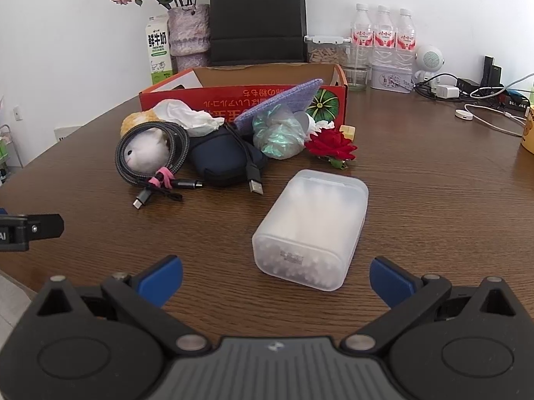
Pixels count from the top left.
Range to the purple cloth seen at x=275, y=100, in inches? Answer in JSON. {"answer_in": 11.0}
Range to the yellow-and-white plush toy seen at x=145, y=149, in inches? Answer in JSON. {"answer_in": 12.1}
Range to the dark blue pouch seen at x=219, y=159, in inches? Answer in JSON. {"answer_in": 11.6}
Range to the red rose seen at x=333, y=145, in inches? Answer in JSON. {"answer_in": 12.5}
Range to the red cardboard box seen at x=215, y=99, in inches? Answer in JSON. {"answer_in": 16.0}
